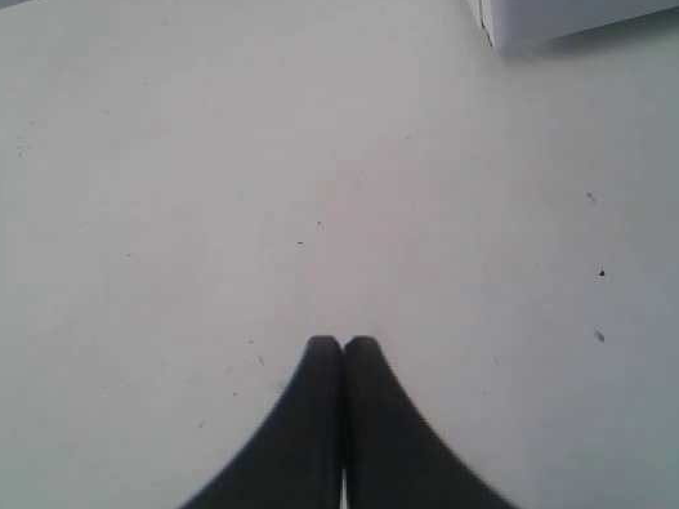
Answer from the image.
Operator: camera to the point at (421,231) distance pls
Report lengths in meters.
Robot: Depth: 0.337 meters.
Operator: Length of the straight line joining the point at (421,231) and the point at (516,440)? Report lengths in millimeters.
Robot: The distance is about 125 millimeters.
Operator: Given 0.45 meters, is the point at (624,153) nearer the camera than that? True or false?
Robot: True.
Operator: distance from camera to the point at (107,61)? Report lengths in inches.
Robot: Close to 21.6 inches.
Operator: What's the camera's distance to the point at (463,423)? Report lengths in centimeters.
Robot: It's 25.6 centimeters away.
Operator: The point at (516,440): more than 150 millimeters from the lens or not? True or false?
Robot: True.
